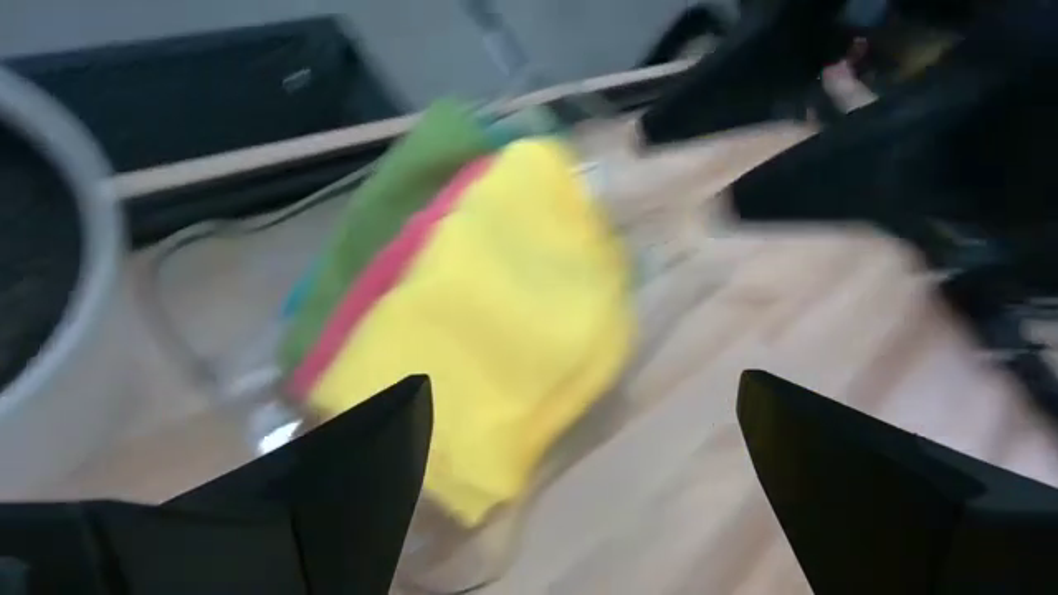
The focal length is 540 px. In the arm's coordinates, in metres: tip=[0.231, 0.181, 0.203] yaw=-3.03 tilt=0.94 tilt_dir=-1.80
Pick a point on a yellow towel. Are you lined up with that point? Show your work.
Yellow towel: pixel (495, 314)
Spot straight below the gripper: (384, 520)
Gap right in the image ≈ 0.017 m
Gap up in the image ≈ 0.073 m
Image right, in the arm's axes = (cos(yaw), sin(yaw)) = (cos(-3.03), sin(-3.03)) = (-0.994, -0.111)
Image up, in the arm's axes = (-sin(yaw), cos(yaw)) = (0.111, -0.994)
Move = gap right × image right + gap up × image up = 0.017 × (-0.994, -0.111) + 0.073 × (0.111, -0.994) = (-0.009, -0.074) m
New position = tip + move = (0.231, 0.181) + (-0.009, -0.074) = (0.222, 0.107) m
Distance to move = √((-0.009)² + (-0.074)²) = 0.075 m
Lined up (within 0.02 m)? 0.075 ≥ 0.02, so no
